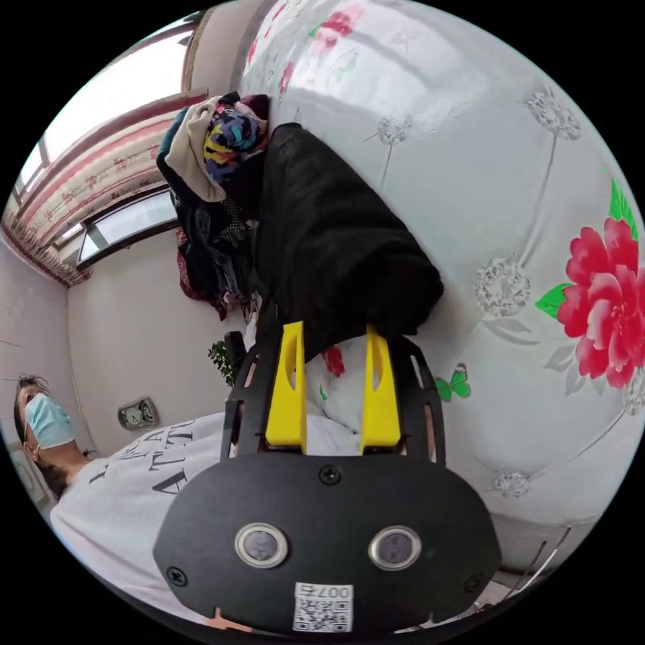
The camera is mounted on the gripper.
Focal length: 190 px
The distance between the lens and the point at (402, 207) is 4.5 inches.
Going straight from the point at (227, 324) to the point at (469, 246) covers 81.4 inches.
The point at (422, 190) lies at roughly 3.7 inches from the camera.
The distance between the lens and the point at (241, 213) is 26.1 inches.
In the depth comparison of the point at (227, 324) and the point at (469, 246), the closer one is the point at (469, 246).
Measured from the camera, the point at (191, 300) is 68.2 inches away.
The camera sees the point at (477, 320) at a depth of 3.9 inches.
